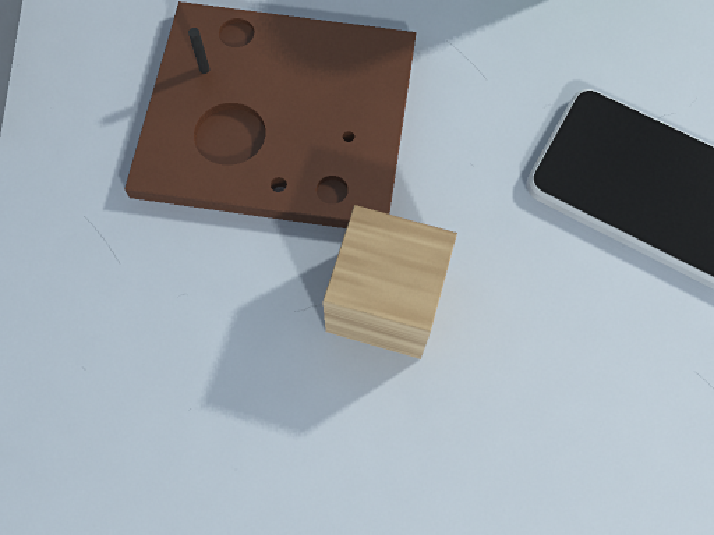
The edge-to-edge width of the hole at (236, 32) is 2 centimeters.
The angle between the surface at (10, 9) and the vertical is 0°.
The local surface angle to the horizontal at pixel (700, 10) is 0°.
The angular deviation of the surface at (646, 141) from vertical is 90°.
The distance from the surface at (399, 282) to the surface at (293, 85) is 13 centimeters.
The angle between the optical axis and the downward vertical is 21°.
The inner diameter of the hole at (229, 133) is 4 centimeters.
